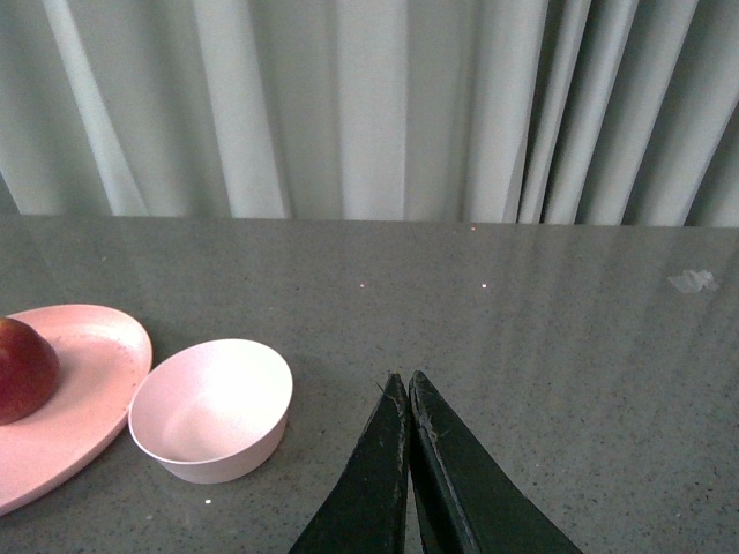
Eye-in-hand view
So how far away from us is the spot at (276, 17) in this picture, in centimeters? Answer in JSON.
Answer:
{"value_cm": 55.6}
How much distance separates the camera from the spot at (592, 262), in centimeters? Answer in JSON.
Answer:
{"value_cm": 59.1}
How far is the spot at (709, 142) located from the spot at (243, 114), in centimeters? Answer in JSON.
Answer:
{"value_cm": 59.8}
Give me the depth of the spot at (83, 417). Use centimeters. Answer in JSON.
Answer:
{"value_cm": 37.7}
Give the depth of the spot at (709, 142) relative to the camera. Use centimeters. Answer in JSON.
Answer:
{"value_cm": 57.2}
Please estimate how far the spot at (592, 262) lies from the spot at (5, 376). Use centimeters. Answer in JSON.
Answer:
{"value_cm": 62.6}
